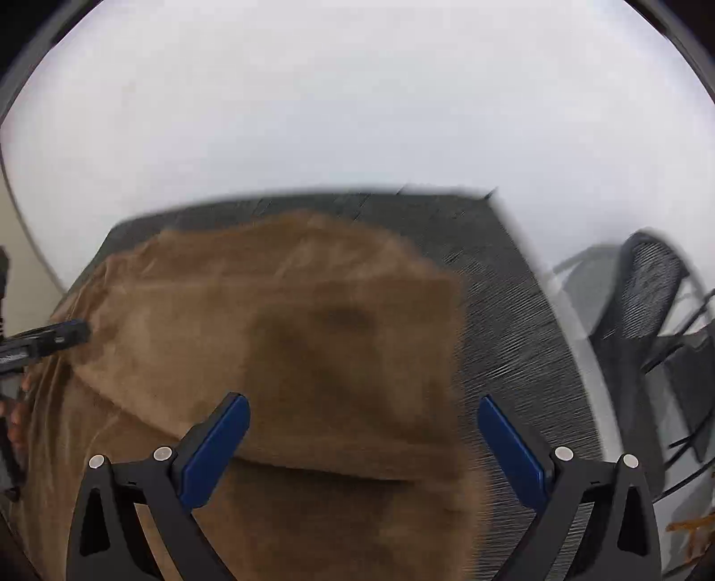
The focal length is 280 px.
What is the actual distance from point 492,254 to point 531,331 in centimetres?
12.3

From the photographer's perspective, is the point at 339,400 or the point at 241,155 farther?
the point at 241,155

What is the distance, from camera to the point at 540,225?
458 millimetres

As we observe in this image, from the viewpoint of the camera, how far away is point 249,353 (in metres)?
0.192

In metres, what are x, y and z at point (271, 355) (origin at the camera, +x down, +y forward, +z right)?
(0.032, 0.190, -0.065)

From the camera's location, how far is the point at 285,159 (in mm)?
415

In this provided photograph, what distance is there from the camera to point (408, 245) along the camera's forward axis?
324 millimetres

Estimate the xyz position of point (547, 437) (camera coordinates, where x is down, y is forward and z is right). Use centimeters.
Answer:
(9.7, 15.9, 14.4)

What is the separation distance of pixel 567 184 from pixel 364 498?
59.0 cm

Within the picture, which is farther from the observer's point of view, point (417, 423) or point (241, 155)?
point (241, 155)

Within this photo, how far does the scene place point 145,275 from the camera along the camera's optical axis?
0.305 metres

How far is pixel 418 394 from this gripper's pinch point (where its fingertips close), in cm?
5.4

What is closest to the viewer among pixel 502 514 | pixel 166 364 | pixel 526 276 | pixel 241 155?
pixel 502 514

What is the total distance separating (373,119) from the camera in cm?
35.3

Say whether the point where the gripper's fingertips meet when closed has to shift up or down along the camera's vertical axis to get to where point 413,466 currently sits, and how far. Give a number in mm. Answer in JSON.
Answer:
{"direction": "down", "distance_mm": 53}

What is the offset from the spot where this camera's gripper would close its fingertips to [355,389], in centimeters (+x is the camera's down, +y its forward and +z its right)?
(1.3, 4.0, -0.5)

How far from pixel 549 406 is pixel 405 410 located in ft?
0.425

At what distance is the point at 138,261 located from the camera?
32.2 centimetres

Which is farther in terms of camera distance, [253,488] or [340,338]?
[340,338]

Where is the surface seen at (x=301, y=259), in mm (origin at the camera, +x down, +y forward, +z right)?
(-58, 295, -66)

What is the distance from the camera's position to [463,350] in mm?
221

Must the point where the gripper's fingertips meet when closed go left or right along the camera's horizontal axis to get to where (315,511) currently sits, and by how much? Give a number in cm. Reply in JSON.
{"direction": "left", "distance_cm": 2.8}

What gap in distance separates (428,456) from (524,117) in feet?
1.629

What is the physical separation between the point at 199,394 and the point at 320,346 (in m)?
0.100

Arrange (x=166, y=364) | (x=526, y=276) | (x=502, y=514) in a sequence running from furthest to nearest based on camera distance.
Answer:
1. (x=526, y=276)
2. (x=166, y=364)
3. (x=502, y=514)

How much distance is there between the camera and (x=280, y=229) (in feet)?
1.121

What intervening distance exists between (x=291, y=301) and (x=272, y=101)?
360 mm
